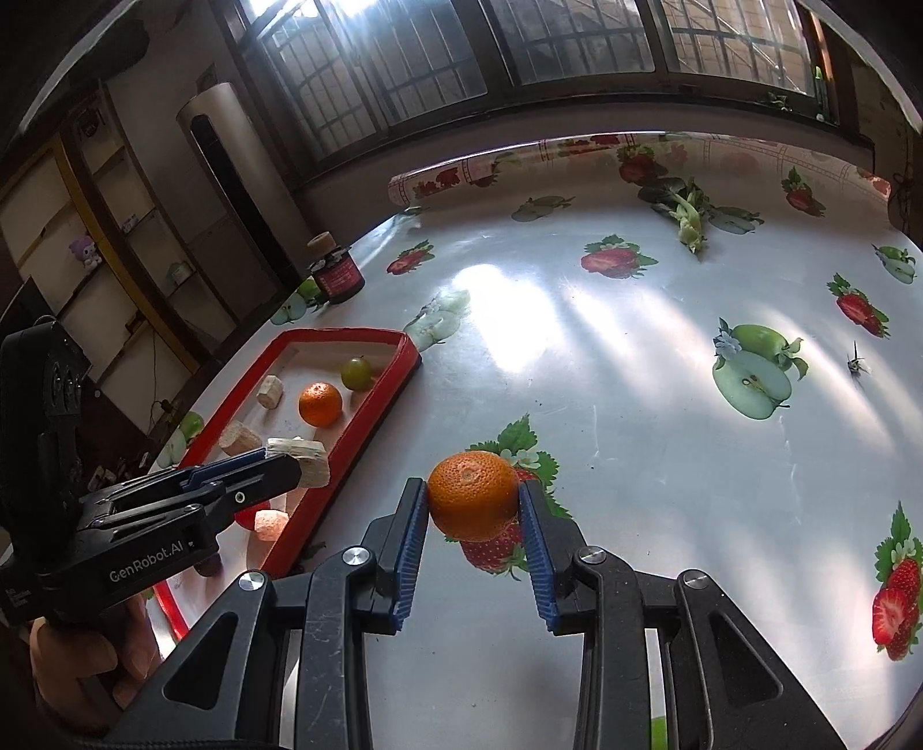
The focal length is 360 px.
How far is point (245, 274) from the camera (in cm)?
170.2
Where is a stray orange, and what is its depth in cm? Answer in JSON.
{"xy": [472, 488], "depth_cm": 11.7}
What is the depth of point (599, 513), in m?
0.166
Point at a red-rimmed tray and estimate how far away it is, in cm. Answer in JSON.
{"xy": [303, 355], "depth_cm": 37.0}
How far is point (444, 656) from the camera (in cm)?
13.9
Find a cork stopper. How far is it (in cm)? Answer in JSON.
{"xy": [322, 243], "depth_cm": 38.3}
